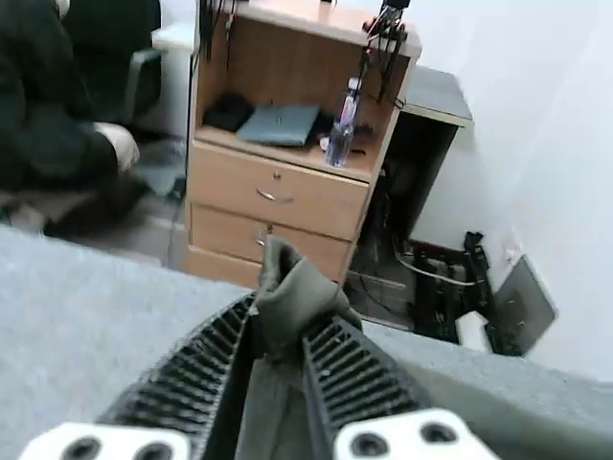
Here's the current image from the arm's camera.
Between pixel (486, 40) and pixel (160, 195), the object deeper in the scene is pixel (160, 195).
Of the two, pixel (606, 408) and pixel (477, 19), the farther is pixel (477, 19).
The distance from the camera to pixel (190, 369) comes out to 0.09 m.
In this image, the depth of pixel (242, 65) is roughly 1.30 m.
The range from the camera to pixel (103, 19) is 1.71 m.
The 3D distance between pixel (242, 65) and pixel (606, 408) comes to 1.18 m.
